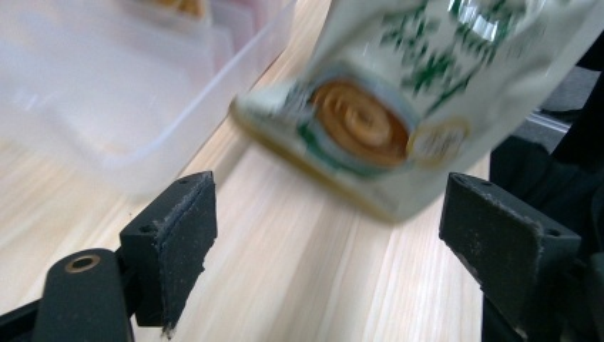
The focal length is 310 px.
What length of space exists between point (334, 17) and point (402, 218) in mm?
115

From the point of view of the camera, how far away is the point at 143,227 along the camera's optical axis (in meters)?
0.066

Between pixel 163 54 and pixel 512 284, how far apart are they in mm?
256

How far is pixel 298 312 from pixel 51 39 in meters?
0.309

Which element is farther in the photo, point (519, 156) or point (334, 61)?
point (519, 156)

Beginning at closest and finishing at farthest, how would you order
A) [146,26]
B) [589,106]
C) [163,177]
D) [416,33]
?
[416,33] → [163,177] → [146,26] → [589,106]

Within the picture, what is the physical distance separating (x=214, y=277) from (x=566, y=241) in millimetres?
158

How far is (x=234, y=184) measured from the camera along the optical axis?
0.209m

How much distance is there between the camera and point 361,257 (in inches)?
7.37

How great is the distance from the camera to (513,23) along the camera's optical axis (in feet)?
0.390

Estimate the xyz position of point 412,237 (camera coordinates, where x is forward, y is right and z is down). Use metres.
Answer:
(0.197, 0.070, 0.042)

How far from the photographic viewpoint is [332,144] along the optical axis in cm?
15.7

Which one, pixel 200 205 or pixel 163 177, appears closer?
pixel 200 205

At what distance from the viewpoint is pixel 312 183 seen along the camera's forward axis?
0.215m

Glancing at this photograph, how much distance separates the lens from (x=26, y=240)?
17.5 centimetres

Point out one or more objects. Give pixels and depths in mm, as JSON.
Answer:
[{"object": "pouch", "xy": [398, 91], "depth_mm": 138}]

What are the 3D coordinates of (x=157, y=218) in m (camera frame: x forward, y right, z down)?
(0.070, -0.033, 0.011)

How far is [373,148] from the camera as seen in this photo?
0.504 feet
